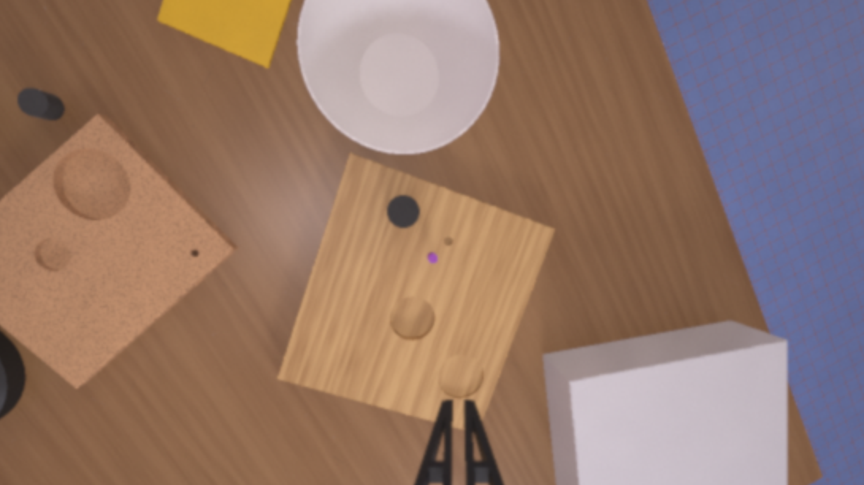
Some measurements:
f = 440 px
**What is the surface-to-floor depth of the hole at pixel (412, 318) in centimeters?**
0.9 cm.

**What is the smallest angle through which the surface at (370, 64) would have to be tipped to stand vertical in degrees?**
89°.

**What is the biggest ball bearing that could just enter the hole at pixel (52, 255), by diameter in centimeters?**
2.3 cm.

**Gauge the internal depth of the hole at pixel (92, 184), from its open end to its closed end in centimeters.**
0.9 cm.

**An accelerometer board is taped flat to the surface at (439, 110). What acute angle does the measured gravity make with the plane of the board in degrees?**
35°.

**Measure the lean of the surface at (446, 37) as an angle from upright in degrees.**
35°.

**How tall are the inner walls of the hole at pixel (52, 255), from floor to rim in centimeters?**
0.6 cm.

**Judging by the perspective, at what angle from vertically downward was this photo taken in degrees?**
7°.

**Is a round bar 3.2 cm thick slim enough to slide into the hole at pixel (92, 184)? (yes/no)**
Yes.

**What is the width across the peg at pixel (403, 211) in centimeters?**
2.4 cm.

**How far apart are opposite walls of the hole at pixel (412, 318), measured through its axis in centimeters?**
3.6 cm.

